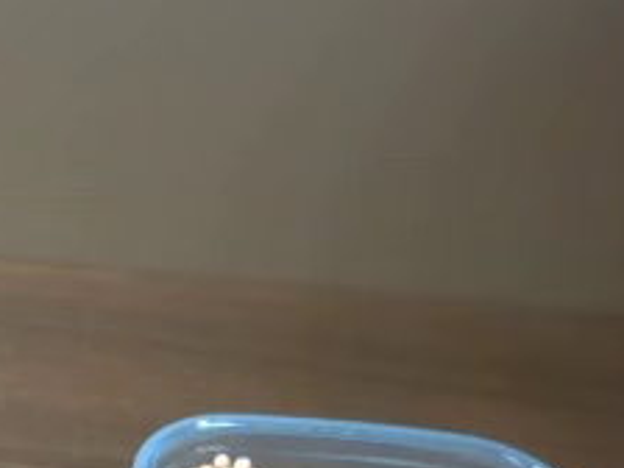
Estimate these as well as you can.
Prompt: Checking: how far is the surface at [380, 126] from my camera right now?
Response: 61.5 centimeters.

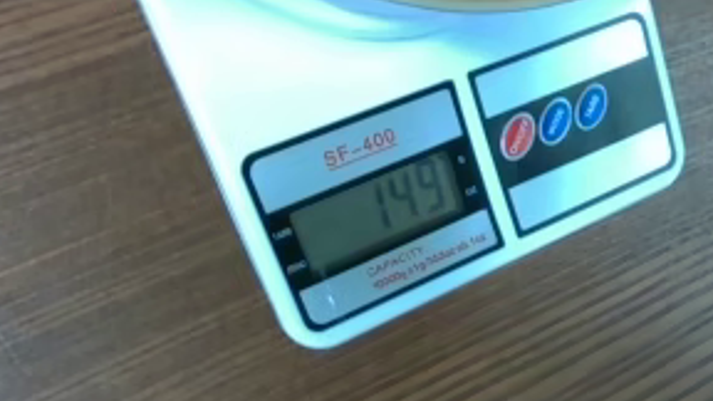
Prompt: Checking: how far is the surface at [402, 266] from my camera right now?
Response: 24.8 centimeters.

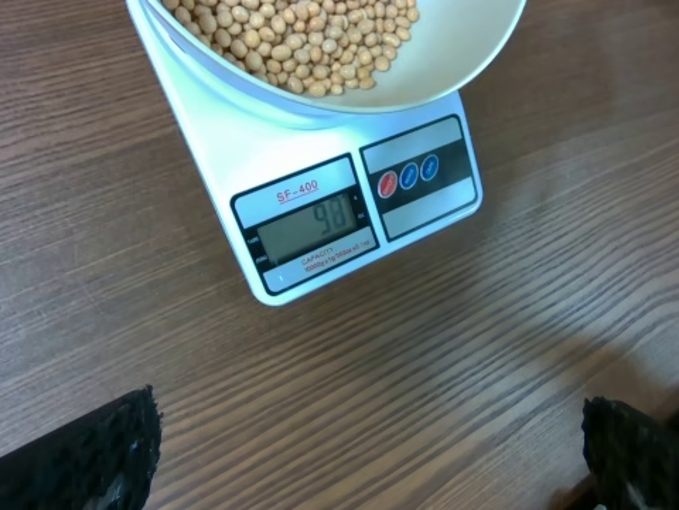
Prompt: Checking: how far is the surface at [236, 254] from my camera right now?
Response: 23.4 centimeters.

